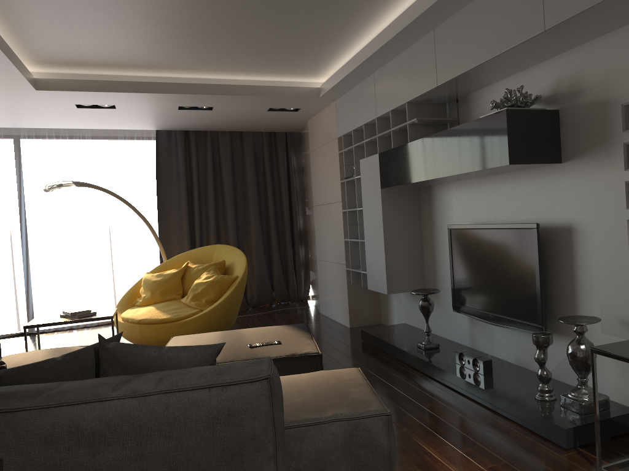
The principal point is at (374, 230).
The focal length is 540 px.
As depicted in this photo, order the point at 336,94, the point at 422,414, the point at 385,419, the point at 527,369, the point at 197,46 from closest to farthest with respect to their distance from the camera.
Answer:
the point at 385,419 < the point at 422,414 < the point at 527,369 < the point at 197,46 < the point at 336,94

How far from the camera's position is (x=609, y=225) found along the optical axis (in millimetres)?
2930

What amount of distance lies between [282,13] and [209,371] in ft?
9.15

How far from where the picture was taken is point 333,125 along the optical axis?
5997 mm

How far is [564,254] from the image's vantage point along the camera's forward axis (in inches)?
129

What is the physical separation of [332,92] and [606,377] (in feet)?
12.3

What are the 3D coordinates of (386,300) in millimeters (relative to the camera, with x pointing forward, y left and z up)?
(5933, -132, -770)

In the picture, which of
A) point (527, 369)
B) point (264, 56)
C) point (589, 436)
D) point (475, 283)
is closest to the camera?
point (589, 436)

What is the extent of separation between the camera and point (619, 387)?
294 cm

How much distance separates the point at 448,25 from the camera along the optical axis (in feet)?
11.8

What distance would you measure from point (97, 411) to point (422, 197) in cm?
358

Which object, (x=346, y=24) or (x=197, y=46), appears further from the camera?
(x=197, y=46)

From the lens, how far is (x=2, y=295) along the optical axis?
6606 millimetres

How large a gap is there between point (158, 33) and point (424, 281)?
3.03 metres

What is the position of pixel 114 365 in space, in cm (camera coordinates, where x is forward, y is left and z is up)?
(205, 99, -52)

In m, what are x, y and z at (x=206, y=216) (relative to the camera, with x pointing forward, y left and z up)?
(7.43, 2.30, 0.19)

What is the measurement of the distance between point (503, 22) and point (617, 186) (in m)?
1.11

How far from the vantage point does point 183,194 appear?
23.6 feet

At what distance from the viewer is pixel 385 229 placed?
4.89 meters

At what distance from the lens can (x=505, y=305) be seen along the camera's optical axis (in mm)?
3637

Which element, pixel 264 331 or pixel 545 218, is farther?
pixel 264 331

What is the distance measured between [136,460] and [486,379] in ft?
7.55

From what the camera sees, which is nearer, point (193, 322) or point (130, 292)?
point (193, 322)
